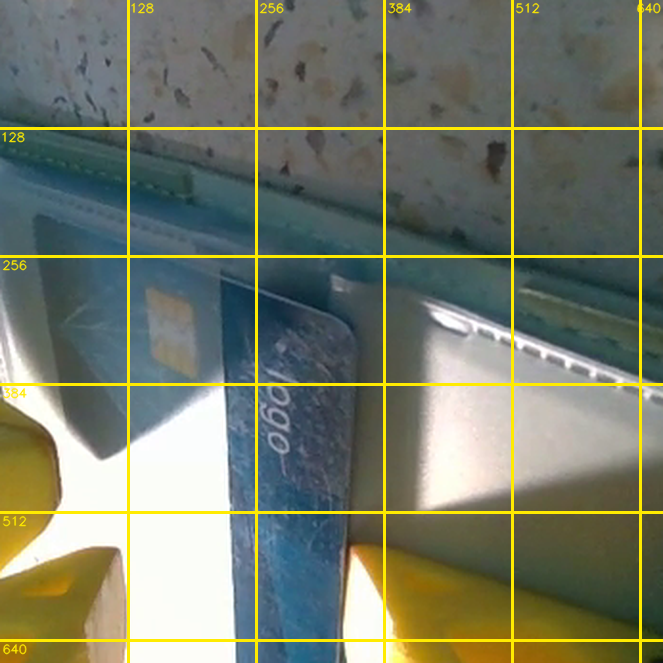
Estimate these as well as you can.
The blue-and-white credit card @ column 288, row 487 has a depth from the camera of 0.09 m.
